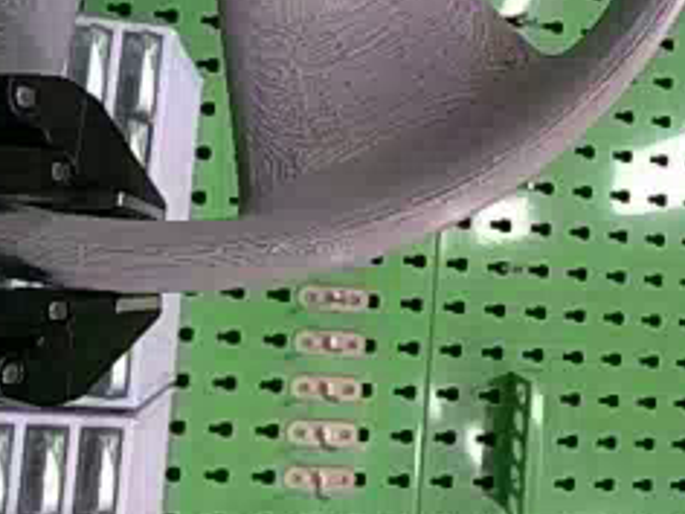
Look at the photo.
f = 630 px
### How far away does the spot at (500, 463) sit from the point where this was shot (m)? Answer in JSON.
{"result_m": 0.683}

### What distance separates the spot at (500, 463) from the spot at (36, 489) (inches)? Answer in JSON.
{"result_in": 17.6}

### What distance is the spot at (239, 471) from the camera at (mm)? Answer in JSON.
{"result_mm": 684}

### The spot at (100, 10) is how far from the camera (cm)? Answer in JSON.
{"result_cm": 69.6}

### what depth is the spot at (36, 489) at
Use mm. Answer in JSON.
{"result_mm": 523}

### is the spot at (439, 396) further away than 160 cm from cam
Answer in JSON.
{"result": false}

